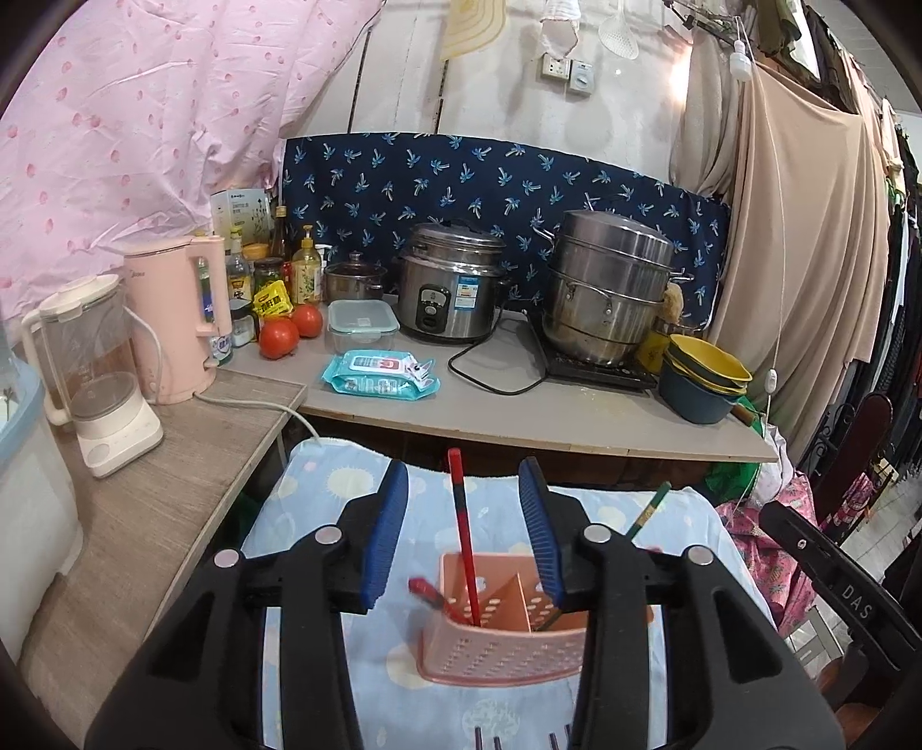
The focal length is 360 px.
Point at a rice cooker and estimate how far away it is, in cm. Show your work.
Position in the image: (452, 285)
Opposite edges: (446, 341), (458, 227)
Size in the image = √((458 - 446)² + (341 - 227)²) = 115 px
True size ≈ 25.8 cm
Depth = focal length · true size / size in the image = 360 · 25.8 / 115 = 80.8 cm
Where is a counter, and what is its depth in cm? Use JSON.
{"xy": [518, 415], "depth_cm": 61.6}
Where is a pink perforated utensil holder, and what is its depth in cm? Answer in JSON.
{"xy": [502, 647], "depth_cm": 18.2}
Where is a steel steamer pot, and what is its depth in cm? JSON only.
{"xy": [610, 295], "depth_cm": 66.0}
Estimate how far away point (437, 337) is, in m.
0.81
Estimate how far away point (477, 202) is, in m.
0.93
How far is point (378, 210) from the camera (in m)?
0.96
